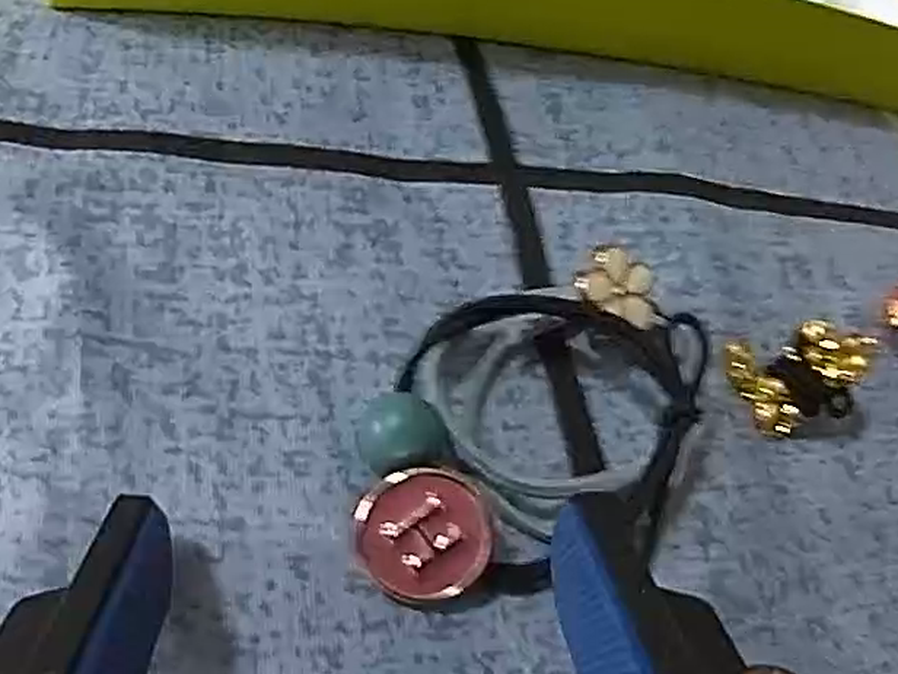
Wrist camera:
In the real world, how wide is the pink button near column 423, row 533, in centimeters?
about 2.0 cm
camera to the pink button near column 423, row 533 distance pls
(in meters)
about 0.125 m
